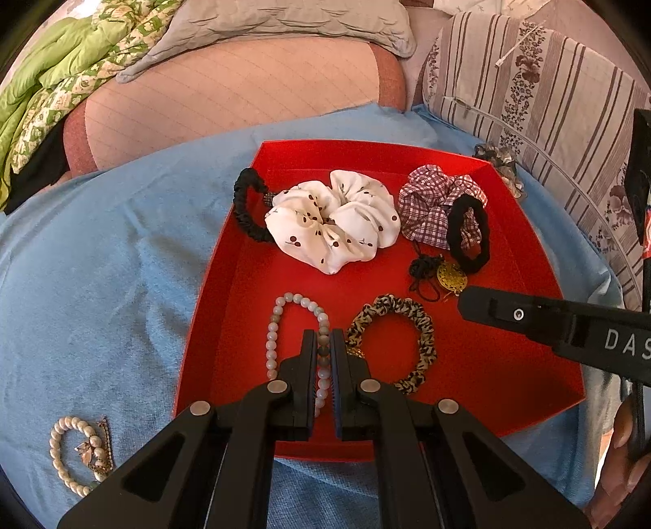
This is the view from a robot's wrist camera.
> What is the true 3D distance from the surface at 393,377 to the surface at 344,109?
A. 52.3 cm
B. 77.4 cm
A
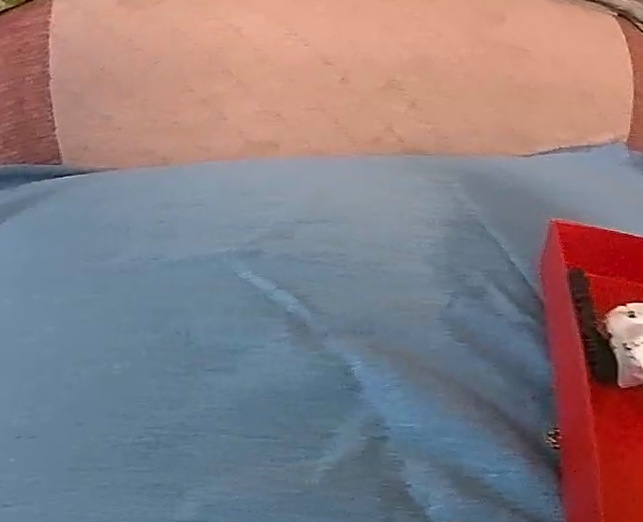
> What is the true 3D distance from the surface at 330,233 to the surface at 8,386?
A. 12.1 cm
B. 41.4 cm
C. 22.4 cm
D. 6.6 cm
C
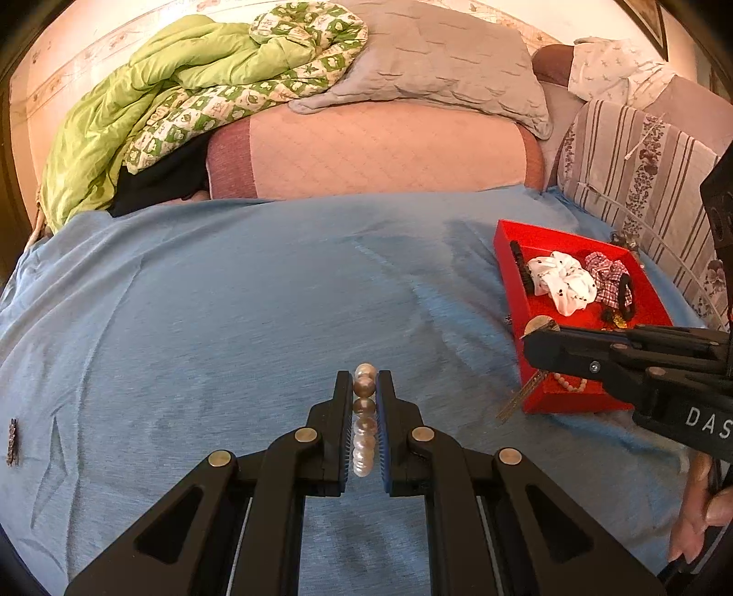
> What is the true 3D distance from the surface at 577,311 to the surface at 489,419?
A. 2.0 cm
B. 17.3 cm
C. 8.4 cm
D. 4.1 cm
B
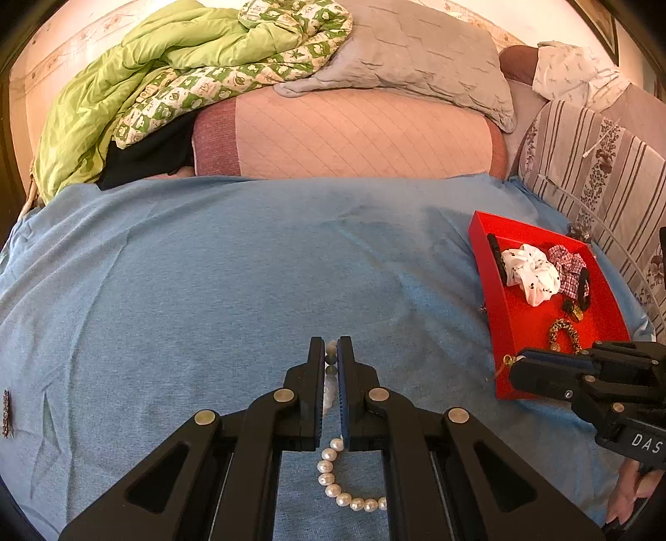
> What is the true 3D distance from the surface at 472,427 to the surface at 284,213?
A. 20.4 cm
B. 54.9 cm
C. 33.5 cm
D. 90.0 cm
C
